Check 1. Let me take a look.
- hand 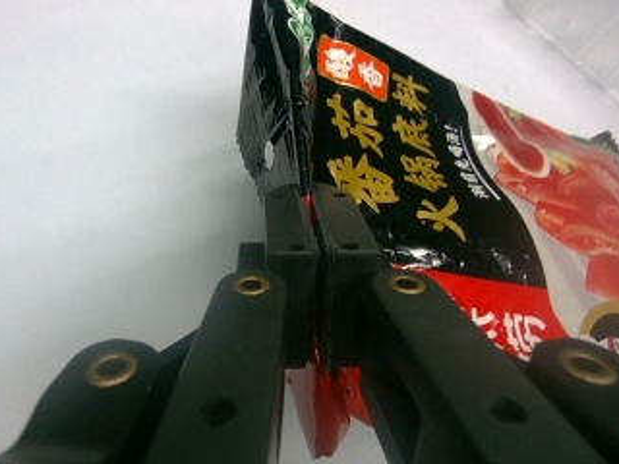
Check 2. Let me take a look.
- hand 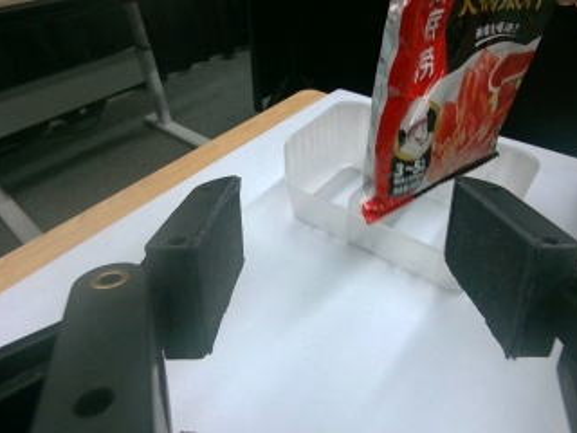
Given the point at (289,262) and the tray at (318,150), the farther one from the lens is the tray at (318,150).
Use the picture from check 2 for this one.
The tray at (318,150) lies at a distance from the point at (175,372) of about 0.284 meters.
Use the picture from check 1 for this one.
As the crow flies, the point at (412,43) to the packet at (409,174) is 0.188 meters.
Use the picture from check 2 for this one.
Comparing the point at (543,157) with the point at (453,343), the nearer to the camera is the point at (453,343).
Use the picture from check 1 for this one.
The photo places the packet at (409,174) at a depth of 0.146 meters.
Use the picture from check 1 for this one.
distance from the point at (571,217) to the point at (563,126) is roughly 0.140 meters
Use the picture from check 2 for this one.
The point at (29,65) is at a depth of 1.820 meters.
